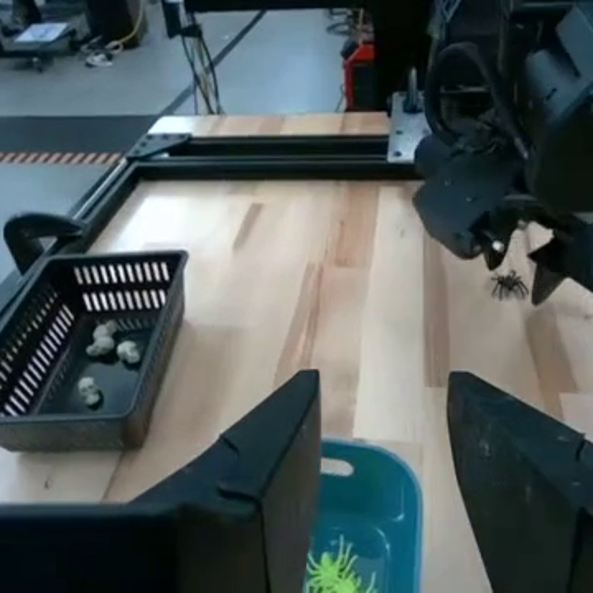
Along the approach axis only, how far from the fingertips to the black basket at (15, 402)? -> ~20.4 centimeters
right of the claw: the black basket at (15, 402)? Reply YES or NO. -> NO
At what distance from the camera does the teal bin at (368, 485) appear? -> ~26.7 centimeters
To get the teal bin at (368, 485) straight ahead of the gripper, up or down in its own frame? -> down
